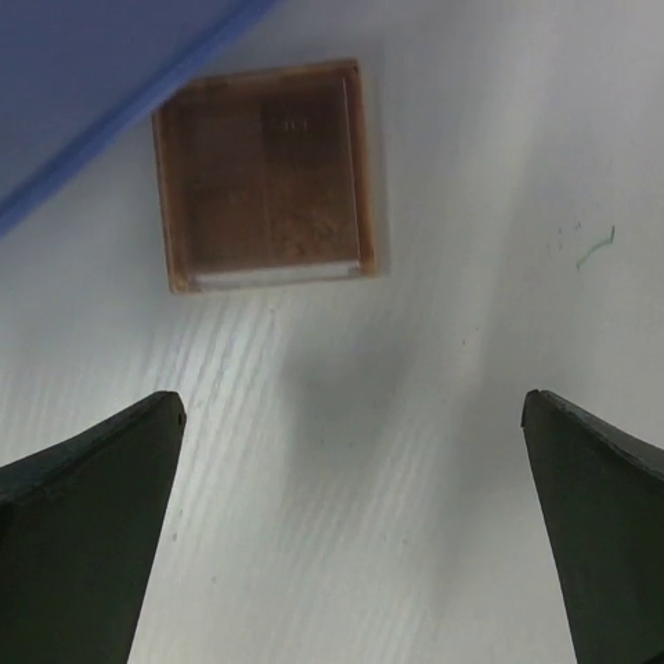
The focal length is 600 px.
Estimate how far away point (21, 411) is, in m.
0.209
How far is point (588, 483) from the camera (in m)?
0.109
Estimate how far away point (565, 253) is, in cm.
18.7
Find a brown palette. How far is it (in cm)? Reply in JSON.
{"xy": [266, 173], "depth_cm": 19.4}
